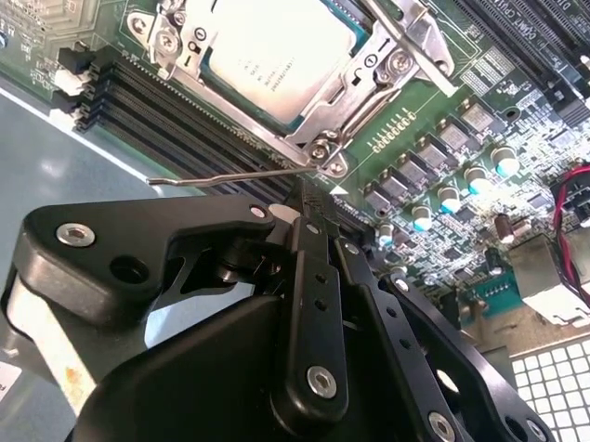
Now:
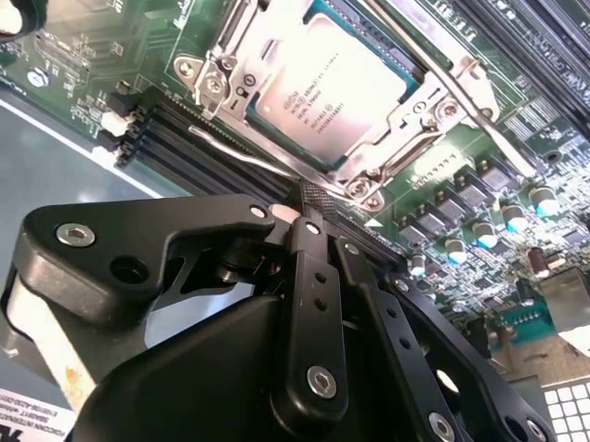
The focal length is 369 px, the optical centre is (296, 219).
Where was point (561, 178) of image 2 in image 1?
[521, 137]
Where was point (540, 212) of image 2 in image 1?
[501, 173]
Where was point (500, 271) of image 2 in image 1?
[468, 240]
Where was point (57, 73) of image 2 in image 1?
[13, 34]
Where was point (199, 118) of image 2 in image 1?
[156, 79]
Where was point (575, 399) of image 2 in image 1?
[541, 367]
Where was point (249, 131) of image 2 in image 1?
[206, 91]
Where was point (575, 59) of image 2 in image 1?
[525, 5]
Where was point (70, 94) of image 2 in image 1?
[28, 56]
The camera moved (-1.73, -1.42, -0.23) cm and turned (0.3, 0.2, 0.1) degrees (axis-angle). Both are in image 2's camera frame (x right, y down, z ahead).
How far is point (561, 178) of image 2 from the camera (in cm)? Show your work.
In image 1: (521, 137)
Lens distortion: small
Corrected for the turn = (521, 137) rotated by (-0.3, -0.2, -0.1) degrees = (519, 139)
Disparity in x = 519 - 561 = -42 px
Pixels from centre = 519 - 296 = 223 px
Depth = (focal length · move right - pixels from centre · move ahead) / disparity = (369 · (-1.73) - 223 · (-0.23)) / (-42) = (-638.37 - (-51.29)) / (-42) = -587.08 / (-42) = 14.0 cm
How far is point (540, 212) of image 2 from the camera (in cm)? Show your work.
In image 1: (501, 173)
Lens distortion: small
Corrected for the turn = (501, 173) rotated by (-0.3, -0.2, -0.1) degrees = (499, 175)
Disparity in x = 499 - 540 = -41 px
Pixels from centre = 499 - 296 = 203 px
Depth = (focal length · move right - pixels from centre · move ahead) / disparity = (369 · (-1.73) - 203 · (-0.23)) / (-41) = (-638.37 - (-46.69)) / (-41) = -591.68 / (-41) = 14.4 cm
